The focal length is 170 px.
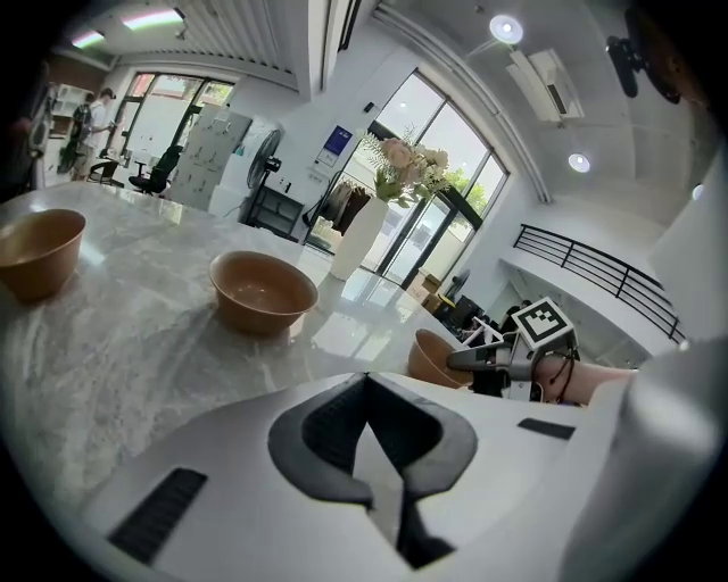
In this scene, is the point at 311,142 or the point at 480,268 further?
the point at 480,268

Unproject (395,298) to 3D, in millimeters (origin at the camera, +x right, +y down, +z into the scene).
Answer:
(105, 26, 572)

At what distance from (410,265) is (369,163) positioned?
2388 mm

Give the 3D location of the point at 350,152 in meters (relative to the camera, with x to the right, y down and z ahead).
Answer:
(-0.220, -2.308, 2.415)

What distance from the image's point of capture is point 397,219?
3.468 meters

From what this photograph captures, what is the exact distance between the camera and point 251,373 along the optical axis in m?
0.131

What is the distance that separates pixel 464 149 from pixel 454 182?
890 mm

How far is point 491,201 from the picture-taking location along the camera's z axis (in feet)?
11.901

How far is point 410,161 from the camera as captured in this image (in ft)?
0.915

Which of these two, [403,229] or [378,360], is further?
[403,229]

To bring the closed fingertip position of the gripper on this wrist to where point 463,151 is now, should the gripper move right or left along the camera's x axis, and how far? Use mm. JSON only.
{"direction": "right", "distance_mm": 2270}

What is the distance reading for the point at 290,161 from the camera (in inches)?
87.84

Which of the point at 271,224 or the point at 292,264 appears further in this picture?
the point at 271,224

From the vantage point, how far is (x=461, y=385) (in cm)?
19.8

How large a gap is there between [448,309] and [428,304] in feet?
2.034

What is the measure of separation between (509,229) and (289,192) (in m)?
5.456

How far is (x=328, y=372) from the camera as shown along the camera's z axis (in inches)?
7.13

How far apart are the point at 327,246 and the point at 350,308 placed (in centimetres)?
325.6

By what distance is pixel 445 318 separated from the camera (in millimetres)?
3830

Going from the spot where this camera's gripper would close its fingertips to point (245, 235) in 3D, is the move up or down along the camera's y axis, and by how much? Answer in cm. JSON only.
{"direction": "up", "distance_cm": 17.8}

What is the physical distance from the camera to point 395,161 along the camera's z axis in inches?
10.66

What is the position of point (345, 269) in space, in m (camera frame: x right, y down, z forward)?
(-0.046, -0.051, 0.416)

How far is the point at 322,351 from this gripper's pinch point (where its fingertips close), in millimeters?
113

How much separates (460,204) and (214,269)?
456.3 cm

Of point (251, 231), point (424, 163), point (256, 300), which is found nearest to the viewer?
point (256, 300)

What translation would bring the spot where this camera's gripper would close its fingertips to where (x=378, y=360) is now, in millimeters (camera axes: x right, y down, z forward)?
(13, 52, 135)

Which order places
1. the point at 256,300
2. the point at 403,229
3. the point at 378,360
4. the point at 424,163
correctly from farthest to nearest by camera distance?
1. the point at 403,229
2. the point at 424,163
3. the point at 378,360
4. the point at 256,300
